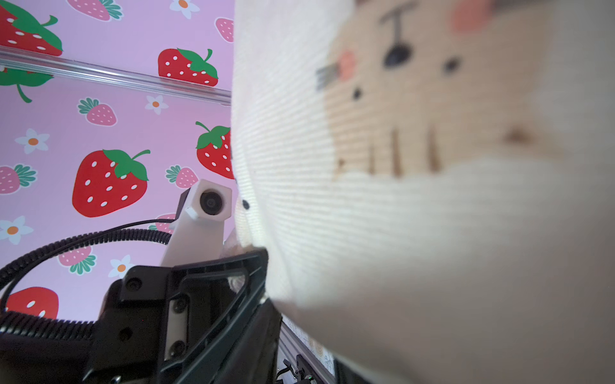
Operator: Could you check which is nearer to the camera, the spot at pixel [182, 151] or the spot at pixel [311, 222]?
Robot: spot at pixel [311, 222]
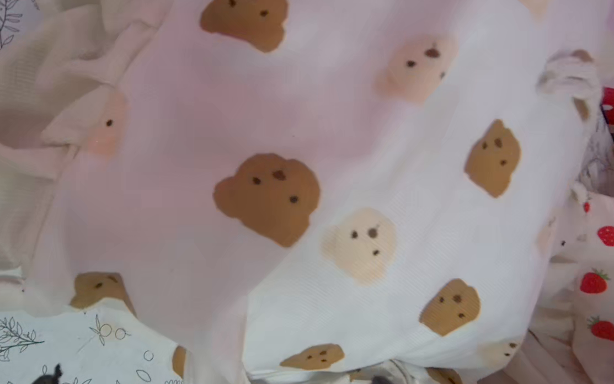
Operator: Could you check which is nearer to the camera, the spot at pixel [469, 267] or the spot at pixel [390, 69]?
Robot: spot at pixel [390, 69]
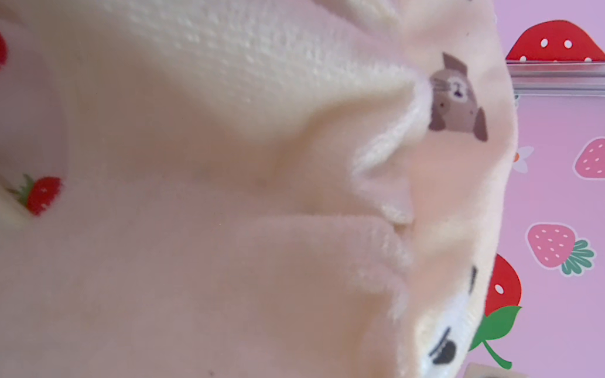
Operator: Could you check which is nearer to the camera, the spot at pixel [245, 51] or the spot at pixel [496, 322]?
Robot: spot at pixel [245, 51]
